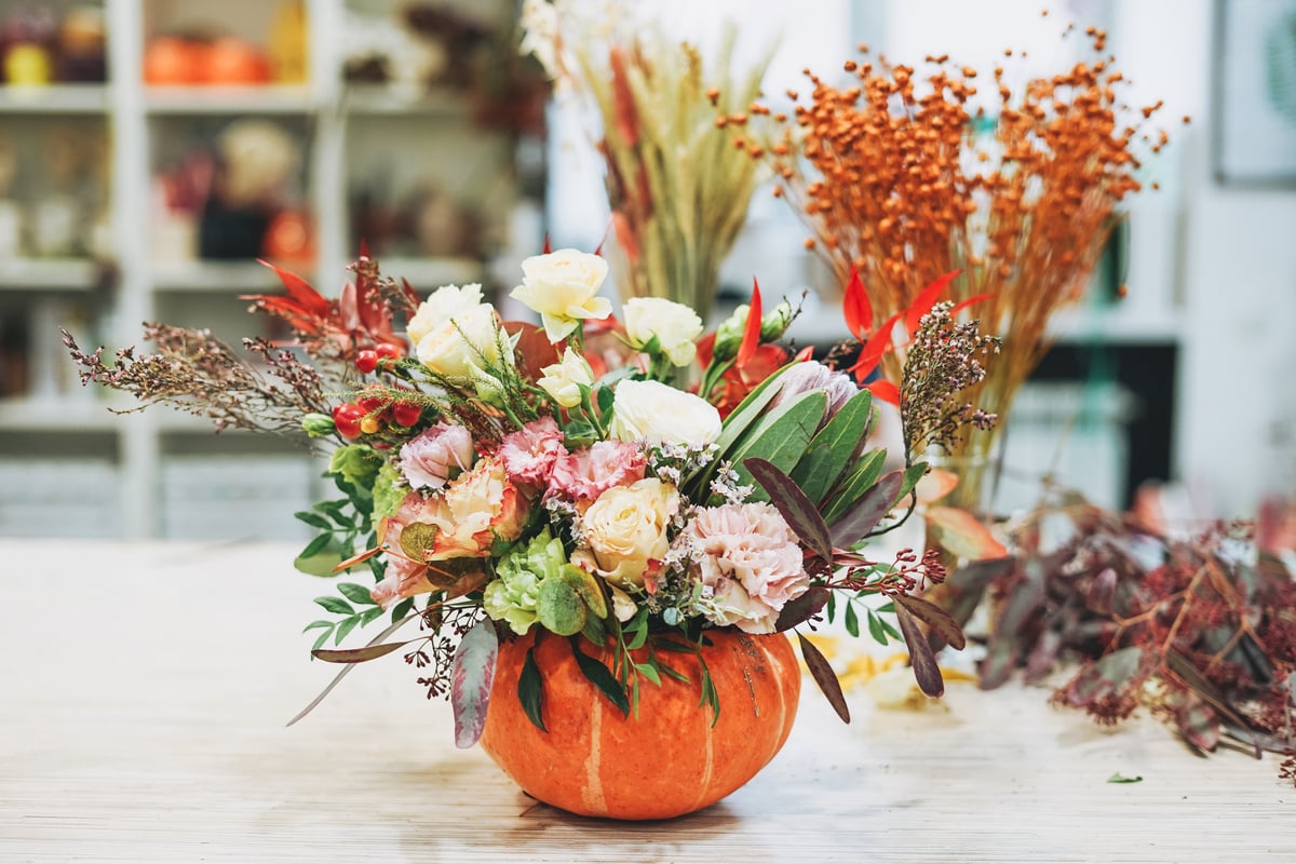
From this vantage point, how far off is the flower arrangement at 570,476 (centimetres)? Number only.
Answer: 90.8
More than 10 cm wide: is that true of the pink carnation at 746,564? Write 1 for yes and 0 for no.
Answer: 0
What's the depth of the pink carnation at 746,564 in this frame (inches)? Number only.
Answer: 35.5
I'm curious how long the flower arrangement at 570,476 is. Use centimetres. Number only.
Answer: 47.4
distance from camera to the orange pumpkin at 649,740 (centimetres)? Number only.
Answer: 94.3
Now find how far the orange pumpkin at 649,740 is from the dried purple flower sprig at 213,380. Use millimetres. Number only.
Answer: 326
